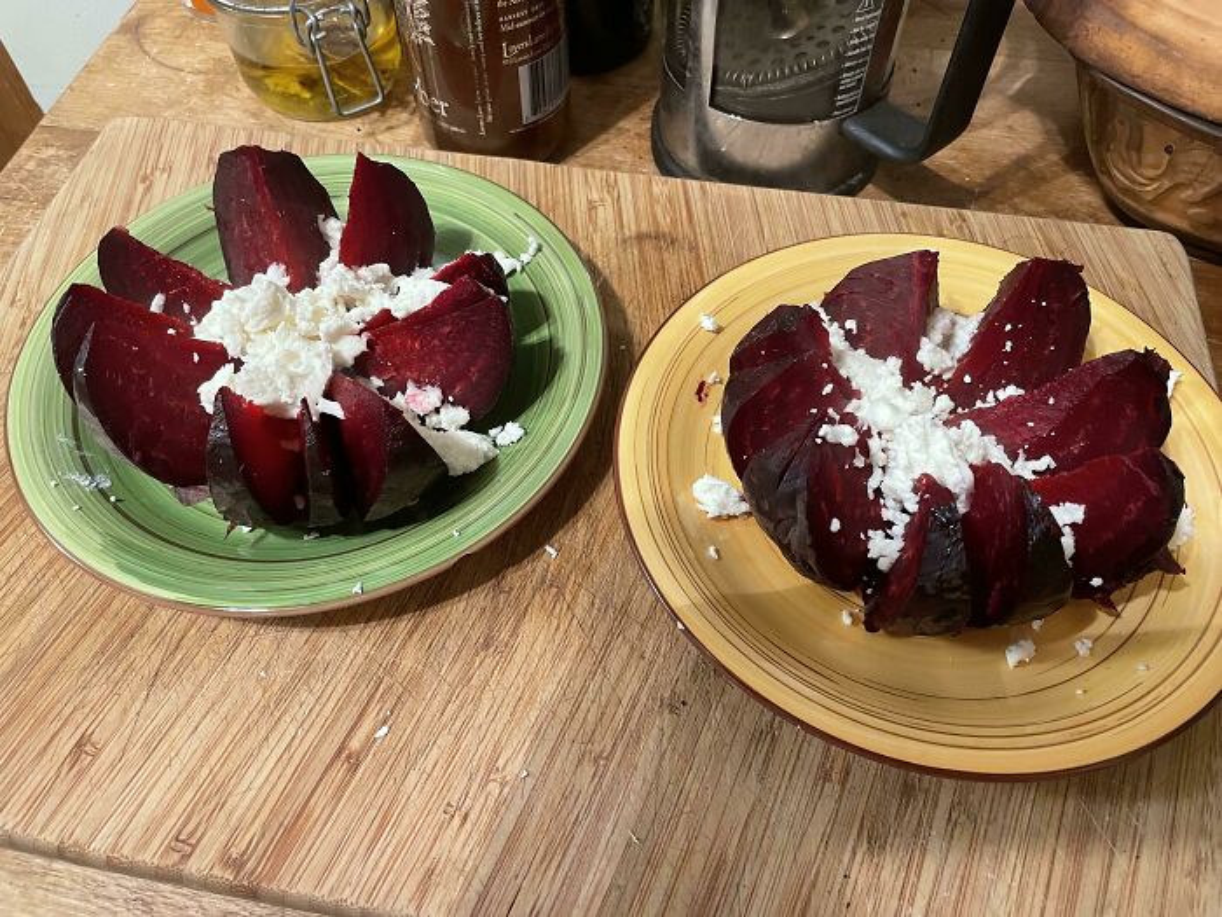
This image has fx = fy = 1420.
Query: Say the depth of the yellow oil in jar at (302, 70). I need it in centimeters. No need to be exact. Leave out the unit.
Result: 72
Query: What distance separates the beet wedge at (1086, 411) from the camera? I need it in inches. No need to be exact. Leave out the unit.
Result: 19
